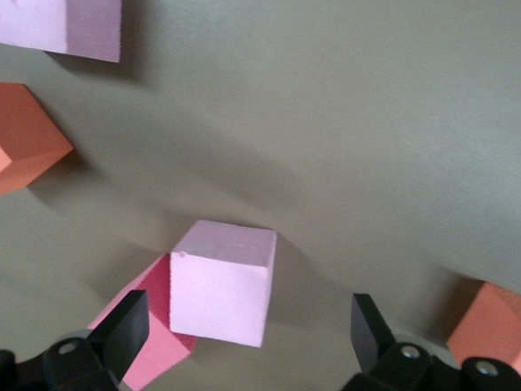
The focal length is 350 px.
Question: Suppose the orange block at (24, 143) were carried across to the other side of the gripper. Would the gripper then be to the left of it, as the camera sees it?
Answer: yes

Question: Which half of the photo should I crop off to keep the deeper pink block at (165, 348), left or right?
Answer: right

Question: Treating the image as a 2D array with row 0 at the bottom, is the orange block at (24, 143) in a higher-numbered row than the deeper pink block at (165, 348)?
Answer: yes

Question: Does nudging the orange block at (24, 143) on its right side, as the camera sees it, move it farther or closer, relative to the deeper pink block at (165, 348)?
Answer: farther

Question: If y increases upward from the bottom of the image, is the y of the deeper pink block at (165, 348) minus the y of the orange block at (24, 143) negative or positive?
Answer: negative

